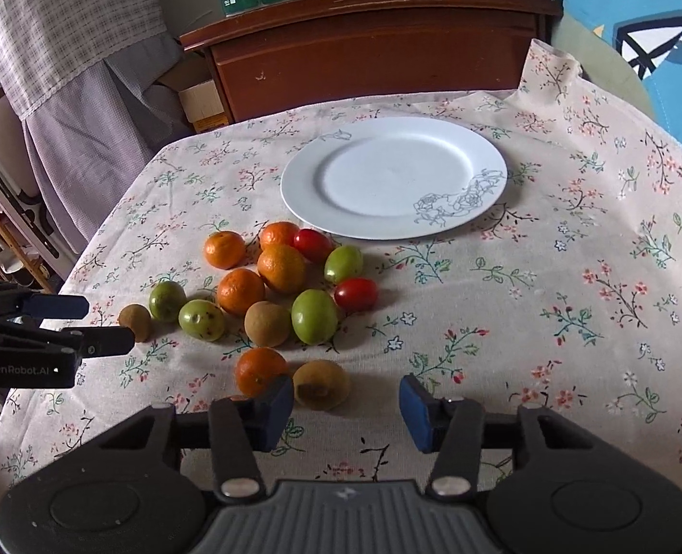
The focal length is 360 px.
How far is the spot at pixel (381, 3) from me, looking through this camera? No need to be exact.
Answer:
Looks like 33 cm.
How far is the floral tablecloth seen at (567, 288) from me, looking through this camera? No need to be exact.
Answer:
Looks like 21 cm.
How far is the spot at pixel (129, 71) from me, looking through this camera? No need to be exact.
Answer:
Looks like 49 cm.
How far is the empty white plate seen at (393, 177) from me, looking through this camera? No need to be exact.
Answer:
Looks like 32 cm.
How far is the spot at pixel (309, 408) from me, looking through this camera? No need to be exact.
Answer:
Looks like 17 cm.
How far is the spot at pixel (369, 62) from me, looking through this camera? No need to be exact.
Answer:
Looks like 41 cm.
